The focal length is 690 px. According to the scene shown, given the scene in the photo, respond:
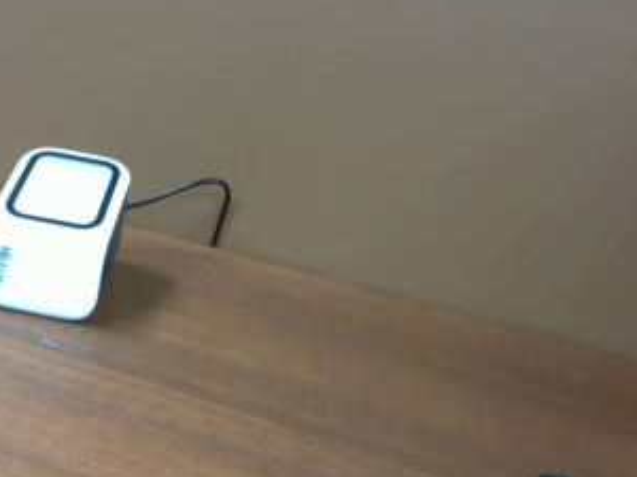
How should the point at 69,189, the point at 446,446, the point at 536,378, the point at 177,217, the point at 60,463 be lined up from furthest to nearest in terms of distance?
the point at 177,217
the point at 536,378
the point at 69,189
the point at 446,446
the point at 60,463

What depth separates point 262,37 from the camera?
58.1cm

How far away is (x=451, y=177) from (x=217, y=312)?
0.23 m

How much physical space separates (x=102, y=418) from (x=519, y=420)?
288mm

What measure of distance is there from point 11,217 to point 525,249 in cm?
42.3

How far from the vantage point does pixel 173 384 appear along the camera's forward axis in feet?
1.43

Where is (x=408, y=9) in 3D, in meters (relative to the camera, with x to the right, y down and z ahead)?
(0.067, -0.179, 0.564)

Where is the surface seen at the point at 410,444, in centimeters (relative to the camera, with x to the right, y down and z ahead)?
(5.6, 12.9, 44.5)

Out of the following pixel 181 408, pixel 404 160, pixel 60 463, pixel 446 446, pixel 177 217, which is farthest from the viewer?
pixel 177 217

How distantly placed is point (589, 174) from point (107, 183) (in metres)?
0.38

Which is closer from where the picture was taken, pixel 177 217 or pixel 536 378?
pixel 536 378

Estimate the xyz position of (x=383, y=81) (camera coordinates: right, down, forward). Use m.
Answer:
(0.050, -0.128, 0.586)

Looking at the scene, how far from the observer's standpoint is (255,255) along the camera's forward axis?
654mm

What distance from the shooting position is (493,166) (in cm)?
60.3

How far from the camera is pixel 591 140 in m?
0.59

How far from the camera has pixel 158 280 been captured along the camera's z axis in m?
0.56

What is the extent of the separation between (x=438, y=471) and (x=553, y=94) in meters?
0.31

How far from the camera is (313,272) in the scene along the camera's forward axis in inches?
25.56

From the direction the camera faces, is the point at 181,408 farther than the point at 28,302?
No

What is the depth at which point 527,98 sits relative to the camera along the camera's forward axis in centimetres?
58.1

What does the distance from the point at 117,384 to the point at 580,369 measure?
0.38 metres

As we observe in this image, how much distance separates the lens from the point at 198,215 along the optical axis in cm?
64.4

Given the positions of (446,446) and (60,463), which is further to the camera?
(446,446)
